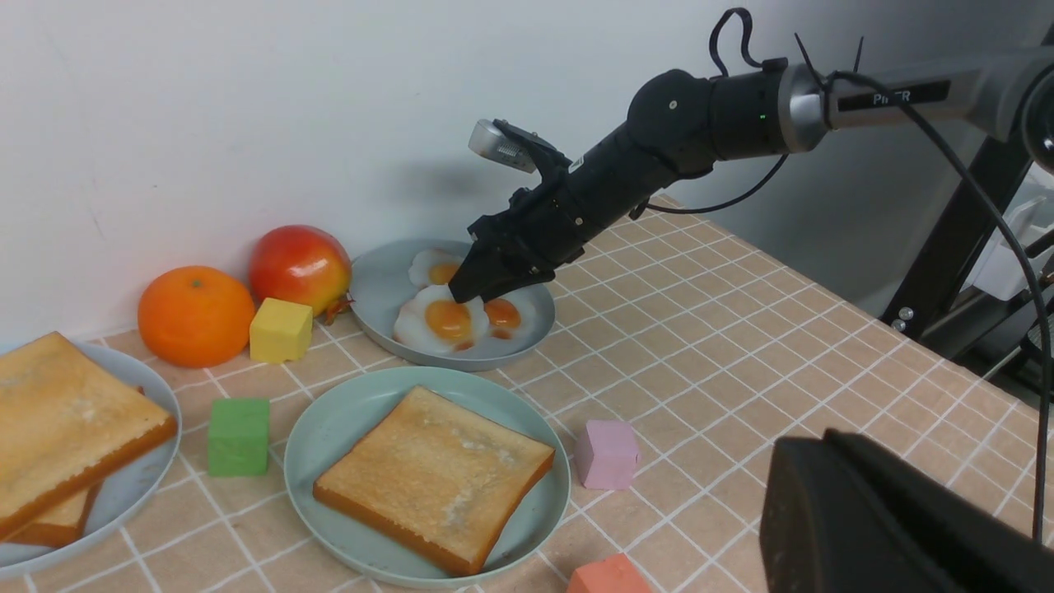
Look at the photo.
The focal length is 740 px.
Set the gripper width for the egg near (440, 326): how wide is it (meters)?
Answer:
0.051 m
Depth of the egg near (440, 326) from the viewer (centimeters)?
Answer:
63.0 cm
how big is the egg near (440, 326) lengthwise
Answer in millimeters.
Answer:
75 mm
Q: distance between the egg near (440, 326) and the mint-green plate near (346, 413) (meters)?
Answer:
0.120 m
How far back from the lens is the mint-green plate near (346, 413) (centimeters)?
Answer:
54.5 cm
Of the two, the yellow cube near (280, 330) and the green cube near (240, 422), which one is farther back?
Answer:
The yellow cube
